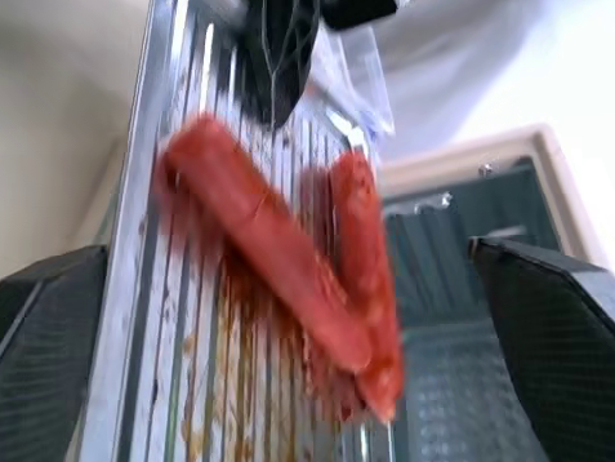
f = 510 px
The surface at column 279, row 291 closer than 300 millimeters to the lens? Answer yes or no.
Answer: Yes
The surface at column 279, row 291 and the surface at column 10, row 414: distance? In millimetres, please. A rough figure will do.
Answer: 86 millimeters
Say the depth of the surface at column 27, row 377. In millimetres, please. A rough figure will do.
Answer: 63 millimeters
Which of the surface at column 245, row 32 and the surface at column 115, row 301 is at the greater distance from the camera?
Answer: The surface at column 245, row 32
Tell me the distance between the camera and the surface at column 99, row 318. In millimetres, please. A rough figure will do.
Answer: 88 millimeters
